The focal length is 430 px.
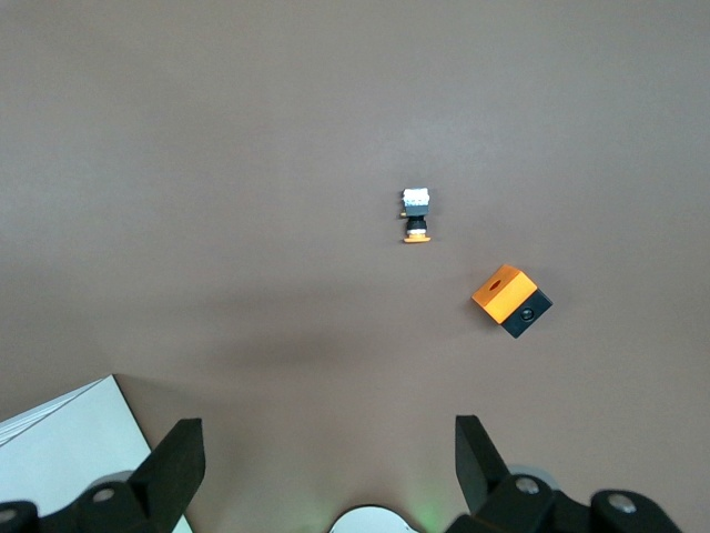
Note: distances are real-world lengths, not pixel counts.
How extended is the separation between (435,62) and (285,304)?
0.42 metres

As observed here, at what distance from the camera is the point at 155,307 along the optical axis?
67.3cm

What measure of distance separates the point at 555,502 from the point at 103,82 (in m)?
0.75

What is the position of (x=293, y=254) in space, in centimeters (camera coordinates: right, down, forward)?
(-9.8, -2.1, 65.6)

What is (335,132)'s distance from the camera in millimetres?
626

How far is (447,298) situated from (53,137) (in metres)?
0.64

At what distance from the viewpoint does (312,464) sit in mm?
709

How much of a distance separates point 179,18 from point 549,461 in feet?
2.91

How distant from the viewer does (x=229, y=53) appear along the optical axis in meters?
0.61

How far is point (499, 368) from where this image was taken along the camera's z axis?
26.57 inches

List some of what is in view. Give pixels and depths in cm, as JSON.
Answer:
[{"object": "yellow-orange cap", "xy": [417, 239], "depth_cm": 61.9}]

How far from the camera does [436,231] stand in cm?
64.4

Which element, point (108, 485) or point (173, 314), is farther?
point (173, 314)

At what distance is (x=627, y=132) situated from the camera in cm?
61.5

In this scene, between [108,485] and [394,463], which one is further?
[394,463]

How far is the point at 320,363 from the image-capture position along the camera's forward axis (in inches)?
26.81

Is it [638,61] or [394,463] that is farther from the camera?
[394,463]

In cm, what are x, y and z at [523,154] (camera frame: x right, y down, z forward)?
(24.2, -16.5, 62.4)
